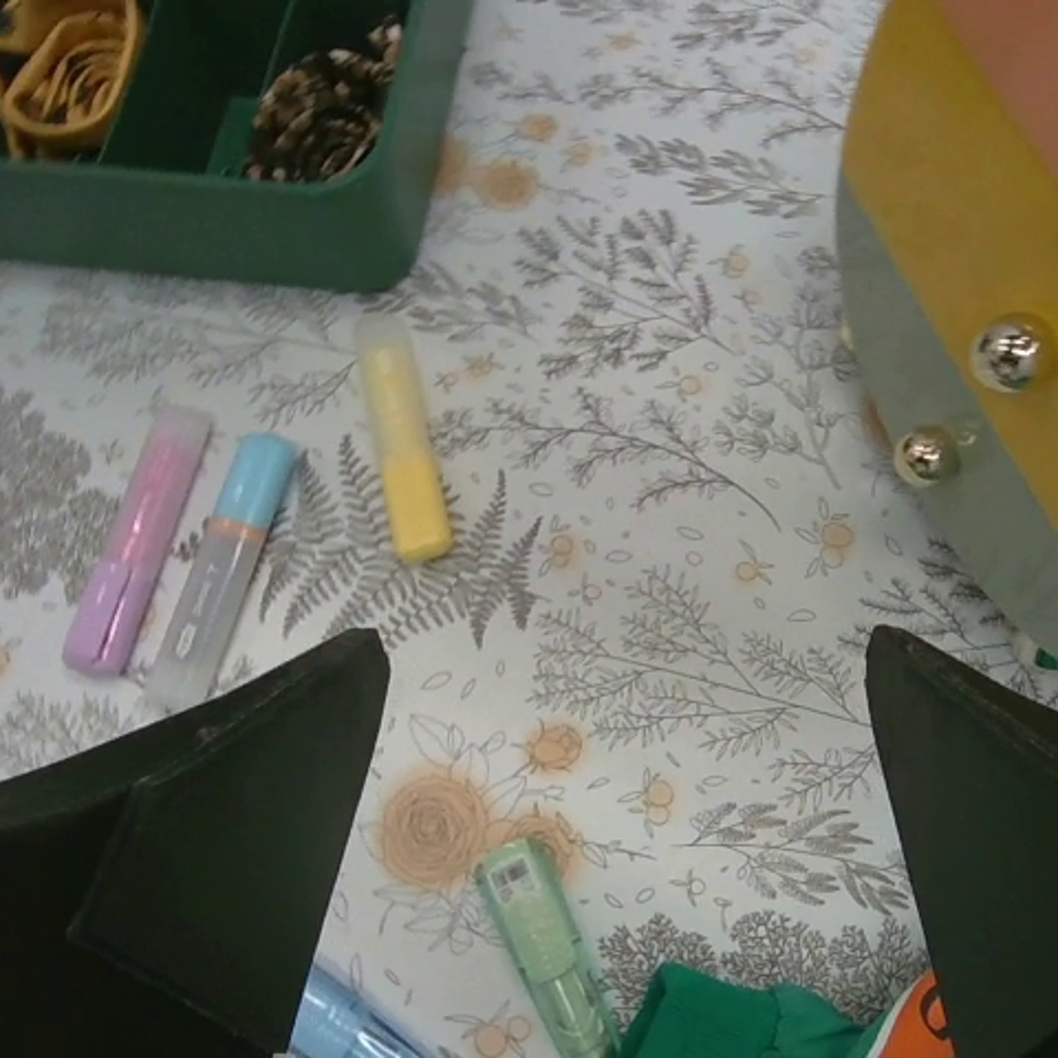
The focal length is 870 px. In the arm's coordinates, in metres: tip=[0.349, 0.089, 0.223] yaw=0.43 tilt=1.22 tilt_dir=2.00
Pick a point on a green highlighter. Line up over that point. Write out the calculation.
Green highlighter: pixel (521, 882)
Where the gripper would land: (643, 765)
Gap right in the image ≈ -0.045 m
Gap up in the image ≈ -0.043 m
Image right, in the arm's axes = (cos(yaw), sin(yaw)) = (cos(0.43), sin(0.43)) = (0.909, 0.417)
Image up, in the arm's axes = (-sin(yaw), cos(yaw)) = (-0.417, 0.909)
Move = gap right · image right + gap up · image up = -0.045 · (0.909, 0.417) + (-0.043) · (-0.417, 0.909) = (-0.023, -0.058) m
Goal = tip + move = (0.349, 0.089) + (-0.023, -0.058) = (0.326, 0.031) m
Length of the move = √((-0.023)² + (-0.058)²) = 0.062 m
Lined up to begin with (within 0.02 m)? 0.062 ≥ 0.02, so no
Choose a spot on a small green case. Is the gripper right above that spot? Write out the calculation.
Small green case: pixel (162, 203)
Where the gripper would land: (643, 765)
Gap right in the image ≈ -0.191 m
Gap up in the image ≈ 0.211 m
Image right, in the arm's axes = (cos(yaw), sin(yaw)) = (cos(0.43), sin(0.43)) = (0.909, 0.417)
Image up, in the arm's axes = (-sin(yaw), cos(yaw)) = (-0.417, 0.909)
Move = gap right · image right + gap up · image up = -0.191 · (0.909, 0.417) + 0.211 · (-0.417, 0.909) = (-0.262, 0.112) m
Goal = tip + move = (0.349, 0.089) + (-0.262, 0.112) = (0.087, 0.201) m
Length of the move = √((-0.262)² + 0.112²) = 0.285 m
Lined up (within 0.02 m)? 0.285 ≥ 0.02, so no
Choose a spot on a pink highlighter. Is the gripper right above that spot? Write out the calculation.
Pink highlighter: pixel (104, 633)
Where the gripper would land: (643, 765)
Gap right in the image ≈ -0.213 m
Gap up in the image ≈ 0.048 m
Image right, in the arm's axes = (cos(yaw), sin(yaw)) = (cos(0.43), sin(0.43)) = (0.909, 0.417)
Image up, in the arm's axes = (-sin(yaw), cos(yaw)) = (-0.417, 0.909)
Move = gap right · image right + gap up · image up = -0.213 · (0.909, 0.417) + 0.048 · (-0.417, 0.909) = (-0.214, -0.045) m
Goal = tip + move = (0.349, 0.089) + (-0.214, -0.045) = (0.135, 0.044) m
Length of the move = √((-0.214)² + (-0.045)²) = 0.219 m
Lined up (within 0.02 m)? 0.219 ≥ 0.02, so no
